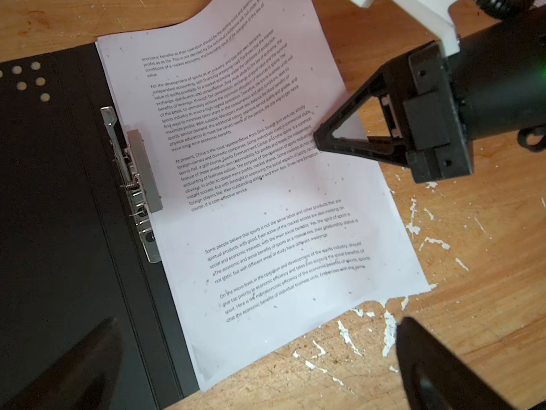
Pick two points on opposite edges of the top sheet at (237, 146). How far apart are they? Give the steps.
Real size ≈ 31.5 cm
Edges: (187, 21), (311, 329)
Apparent size = √((311 − 187)² + (329 − 21)²) = 332 px
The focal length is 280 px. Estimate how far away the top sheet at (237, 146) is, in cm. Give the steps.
Depth = focal length × real size ÷ apparent size = 280 × 31.5 ÷ 332 = 26.6 cm
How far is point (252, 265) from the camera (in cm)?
26.3
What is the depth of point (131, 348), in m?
0.231
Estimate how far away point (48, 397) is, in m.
0.062
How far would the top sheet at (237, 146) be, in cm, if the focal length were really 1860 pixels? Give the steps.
Depth = focal length × real size ÷ apparent size = 1860 × 31.5 ÷ 332 = 176.5 cm
